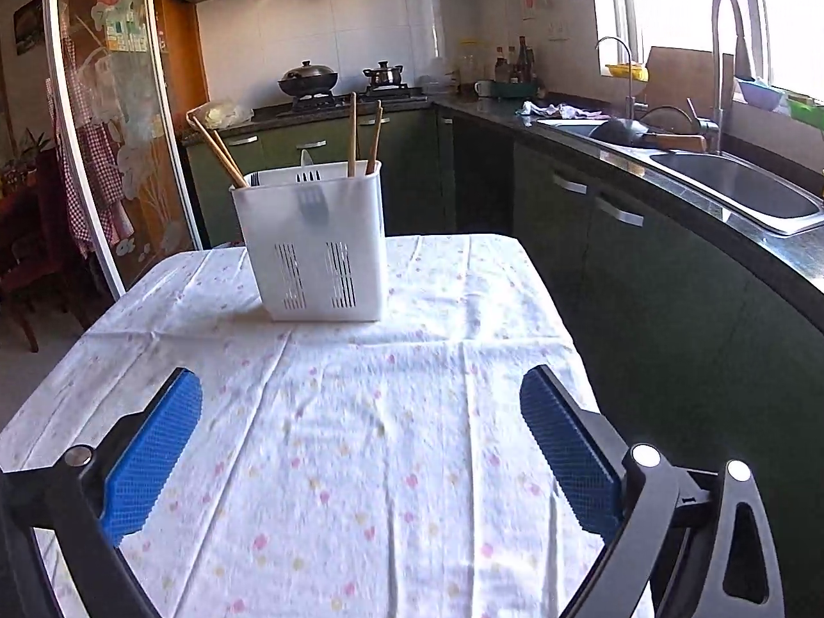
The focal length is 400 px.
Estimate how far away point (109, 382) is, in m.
0.356
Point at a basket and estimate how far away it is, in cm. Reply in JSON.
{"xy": [311, 222], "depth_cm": 36.3}
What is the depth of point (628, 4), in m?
1.004
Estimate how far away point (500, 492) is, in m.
0.217
